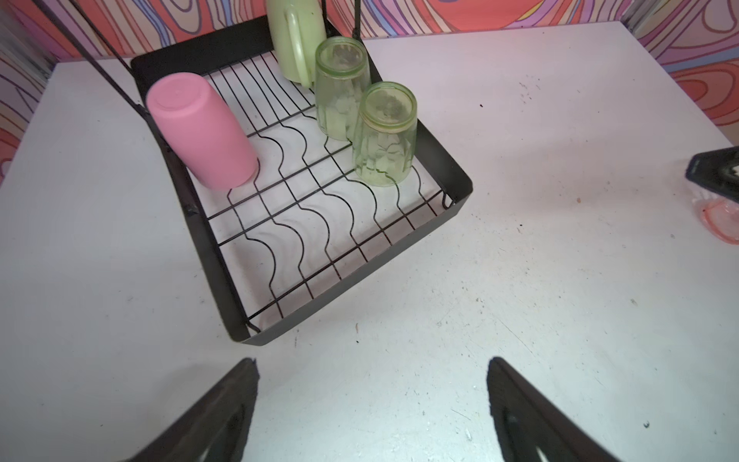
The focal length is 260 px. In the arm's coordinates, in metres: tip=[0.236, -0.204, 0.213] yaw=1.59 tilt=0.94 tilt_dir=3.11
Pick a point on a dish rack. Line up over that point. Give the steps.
Dish rack: pixel (291, 236)
Where the gripper would land: (355, 371)
Gap right in the image ≈ -0.081 m
Gap up in the image ≈ 0.138 m
Image right, in the arm's axes = (cos(yaw), sin(yaw)) = (cos(1.59), sin(1.59)) = (-0.019, 1.000)
Image up, in the arm's axes = (-sin(yaw), cos(yaw)) = (-1.000, -0.019)
Move = gap right × image right + gap up × image up = -0.081 × (-0.019, 1.000) + 0.138 × (-1.000, -0.019) = (-0.136, -0.084) m
New position = tip + move = (0.236, -0.204) + (-0.136, -0.084) = (0.100, -0.288) m
Distance to move = √((-0.136)² + (-0.084)²) = 0.160 m
Already lined up (within 0.02 m)? 0.160 ≥ 0.02, so no
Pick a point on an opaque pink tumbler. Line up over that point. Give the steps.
Opaque pink tumbler: pixel (196, 121)
Where the gripper would land: (355, 371)
Gap right in the image ≈ -0.161 m
Gap up in the image ≈ 0.204 m
Image right, in the arm's axes = (cos(yaw), sin(yaw)) = (cos(1.59), sin(1.59)) = (-0.019, 1.000)
Image up, in the arm's axes = (-sin(yaw), cos(yaw)) = (-1.000, -0.019)
Move = gap right × image right + gap up × image up = -0.161 × (-0.019, 1.000) + 0.204 × (-1.000, -0.019) = (-0.201, -0.165) m
New position = tip + move = (0.236, -0.204) + (-0.201, -0.165) = (0.035, -0.369) m
Distance to move = √((-0.201)² + (-0.165)²) = 0.260 m
Already lined up (within 0.02 m)? 0.260 ≥ 0.02, so no
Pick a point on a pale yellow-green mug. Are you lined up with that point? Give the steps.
Pale yellow-green mug: pixel (293, 16)
Where the gripper would land: (355, 371)
Gap right in the image ≈ -0.090 m
Gap up in the image ≈ 0.381 m
Image right, in the arm's axes = (cos(yaw), sin(yaw)) = (cos(1.59), sin(1.59)) = (-0.019, 1.000)
Image up, in the arm's axes = (-sin(yaw), cos(yaw)) = (-1.000, -0.019)
Move = gap right × image right + gap up × image up = -0.090 × (-0.019, 1.000) + 0.381 × (-1.000, -0.019) = (-0.379, -0.097) m
New position = tip + move = (0.236, -0.204) + (-0.379, -0.097) = (-0.143, -0.301) m
Distance to move = √((-0.379)² + (-0.097)²) = 0.391 m
Lined up (within 0.02 m)? 0.391 ≥ 0.02, so no
